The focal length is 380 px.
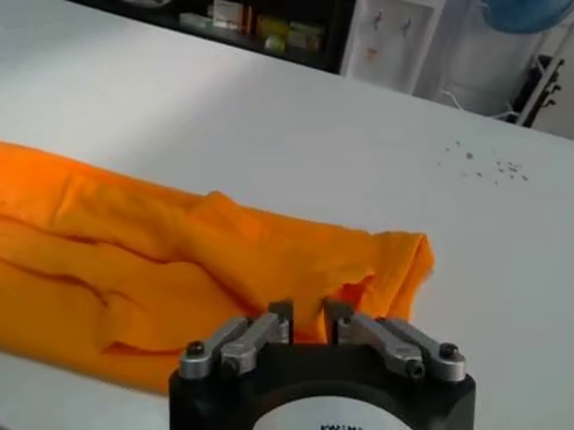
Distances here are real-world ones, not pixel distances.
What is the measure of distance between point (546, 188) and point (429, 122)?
175mm

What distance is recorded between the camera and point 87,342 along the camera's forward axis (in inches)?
9.24

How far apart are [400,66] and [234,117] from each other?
1.213 meters

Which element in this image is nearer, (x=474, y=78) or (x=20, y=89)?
(x=20, y=89)

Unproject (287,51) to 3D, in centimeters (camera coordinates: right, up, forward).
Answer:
(0.1, 71.9, 169.0)

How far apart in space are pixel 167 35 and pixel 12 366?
0.592 meters

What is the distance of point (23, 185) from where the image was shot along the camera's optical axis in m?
0.318

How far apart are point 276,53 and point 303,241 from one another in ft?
4.943

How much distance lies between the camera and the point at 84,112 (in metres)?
0.435

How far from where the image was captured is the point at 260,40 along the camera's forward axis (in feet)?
5.756

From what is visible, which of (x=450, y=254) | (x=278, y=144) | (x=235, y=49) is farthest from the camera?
(x=235, y=49)

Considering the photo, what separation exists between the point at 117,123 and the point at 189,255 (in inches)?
8.85

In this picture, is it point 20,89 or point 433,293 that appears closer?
point 433,293

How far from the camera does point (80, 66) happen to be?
0.520 m

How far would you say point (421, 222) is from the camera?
37.4 cm

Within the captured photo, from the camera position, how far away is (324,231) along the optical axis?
1.093 ft

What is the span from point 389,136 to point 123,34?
1.536 feet

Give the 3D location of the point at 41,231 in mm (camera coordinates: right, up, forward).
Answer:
(-187, -13, 291)

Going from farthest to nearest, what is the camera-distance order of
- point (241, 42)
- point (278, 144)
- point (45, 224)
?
1. point (241, 42)
2. point (278, 144)
3. point (45, 224)

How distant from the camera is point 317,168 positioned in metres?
0.419

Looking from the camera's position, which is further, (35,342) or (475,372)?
(475,372)

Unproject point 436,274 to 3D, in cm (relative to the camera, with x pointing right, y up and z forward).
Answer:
(12.8, -5.0, 32.4)

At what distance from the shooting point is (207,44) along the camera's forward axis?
2.127 ft
